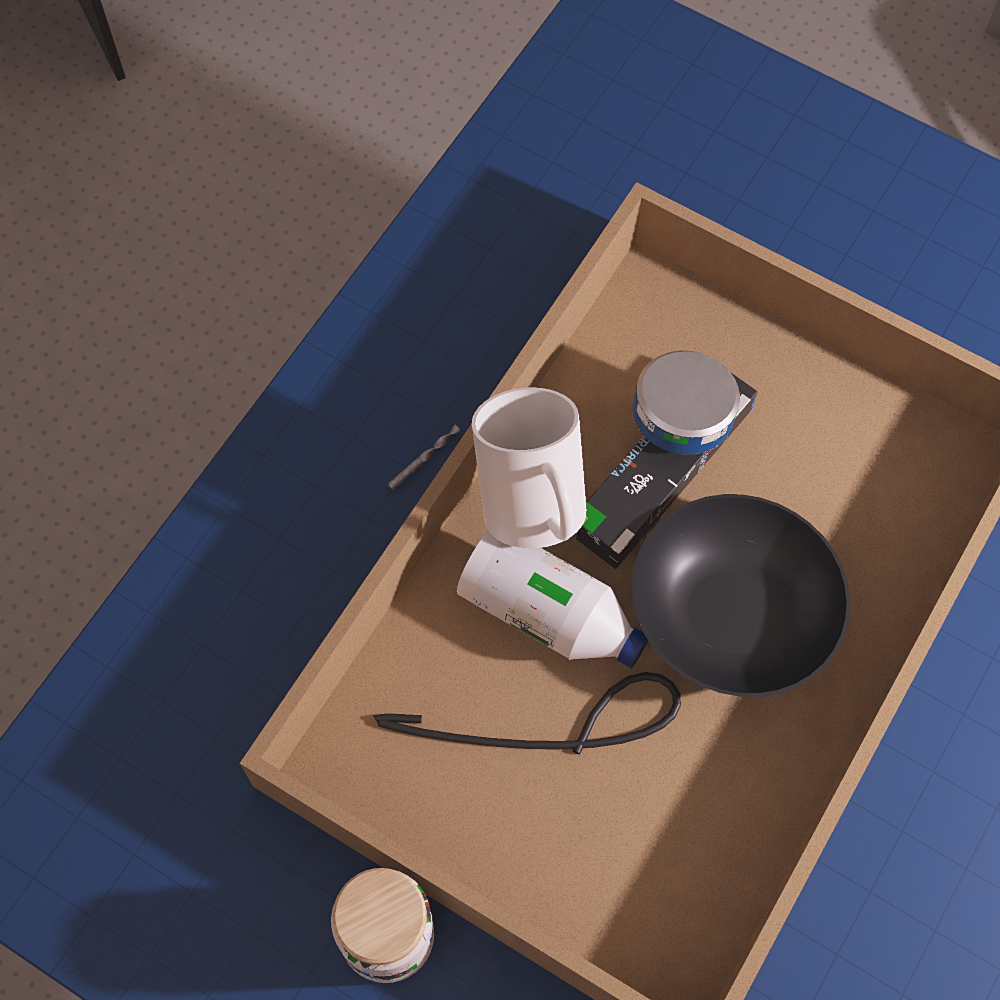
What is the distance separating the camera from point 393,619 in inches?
53.03

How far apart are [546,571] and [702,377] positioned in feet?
0.692

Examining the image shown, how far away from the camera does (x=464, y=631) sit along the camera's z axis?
134.3cm

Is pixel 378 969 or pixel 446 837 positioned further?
pixel 446 837

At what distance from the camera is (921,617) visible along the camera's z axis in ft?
4.429

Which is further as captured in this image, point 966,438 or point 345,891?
point 966,438

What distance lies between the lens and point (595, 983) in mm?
1166

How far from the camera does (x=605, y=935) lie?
1.249m

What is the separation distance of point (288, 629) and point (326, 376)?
0.233m

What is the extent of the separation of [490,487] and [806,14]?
173.4 centimetres

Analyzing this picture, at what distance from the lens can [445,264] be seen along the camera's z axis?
148.2 cm

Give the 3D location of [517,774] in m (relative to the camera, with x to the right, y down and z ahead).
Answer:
(0.014, 0.216, 1.297)

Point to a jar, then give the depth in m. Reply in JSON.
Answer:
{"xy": [383, 925], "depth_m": 1.157}

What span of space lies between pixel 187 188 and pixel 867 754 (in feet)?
5.565

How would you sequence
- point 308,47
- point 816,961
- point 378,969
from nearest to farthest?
point 378,969, point 816,961, point 308,47

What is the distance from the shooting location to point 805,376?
1436 mm

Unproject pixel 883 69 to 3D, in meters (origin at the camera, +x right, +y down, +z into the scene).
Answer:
(0.624, -0.700, 2.681)

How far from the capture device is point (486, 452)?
1246mm
